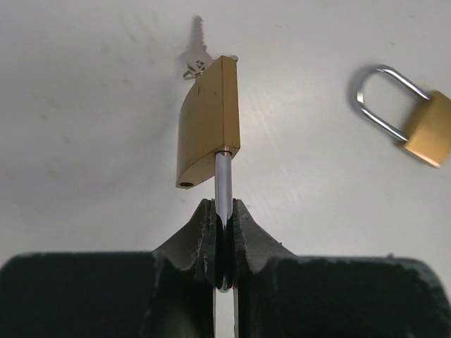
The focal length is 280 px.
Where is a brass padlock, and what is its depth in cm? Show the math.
Pixel: (426, 135)
Edge pixels: (393, 135), (421, 90)
Apparent size = √((421 − 393)² + (135 − 90)²) = 53 px
Real size ≈ 4.7 cm
Distance from the camera = focal length × real size ÷ apparent size = 280 × 4.7 ÷ 53 = 24.8 cm
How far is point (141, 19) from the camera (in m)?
0.189
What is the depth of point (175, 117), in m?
0.206
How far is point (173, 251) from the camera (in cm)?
7.8
